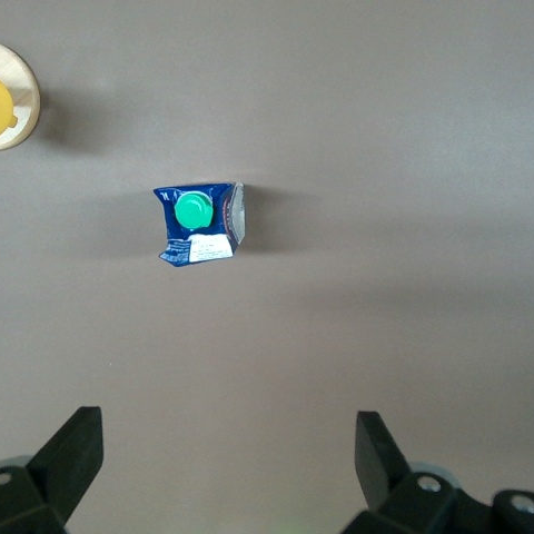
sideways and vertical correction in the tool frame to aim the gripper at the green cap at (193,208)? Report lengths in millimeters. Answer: 46 to the left; 98 up
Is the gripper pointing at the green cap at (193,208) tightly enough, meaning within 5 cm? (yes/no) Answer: no
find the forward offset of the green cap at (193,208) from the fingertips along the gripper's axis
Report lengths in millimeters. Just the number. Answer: 219
